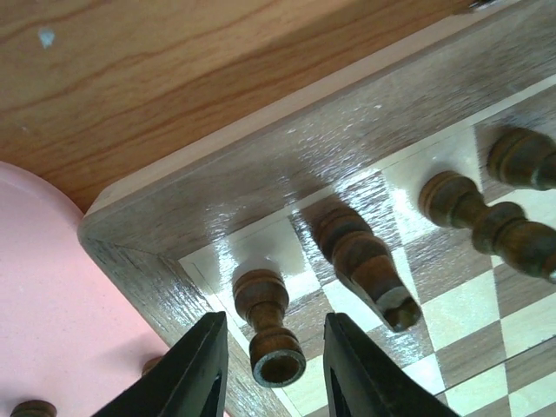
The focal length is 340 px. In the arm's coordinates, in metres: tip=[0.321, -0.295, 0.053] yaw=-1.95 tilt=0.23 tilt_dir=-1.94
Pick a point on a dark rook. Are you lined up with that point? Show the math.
Dark rook: at (265, 326)
Where the gripper would land: (277, 332)
Error right in the image ≈ -0.004 m
Error up in the image ≈ 0.005 m
Image right, in the arm's axes = (cos(yaw), sin(yaw)) = (cos(-1.95), sin(-1.95)) = (-0.370, -0.929)
Image up, in the arm's axes = (-sin(yaw), cos(yaw)) = (0.929, -0.370)
Move = error right · image right + error up · image up = -0.004 · (-0.370, -0.929) + 0.005 · (0.929, -0.370) = (0.006, 0.002) m
New position = tip + move = (0.321, -0.295) + (0.006, 0.002) = (0.327, -0.293) m
Length of the move = √(0.006² + 0.002²) = 0.006 m
Lined up (within 0.02 m)? 0.006 < 0.02, so yes
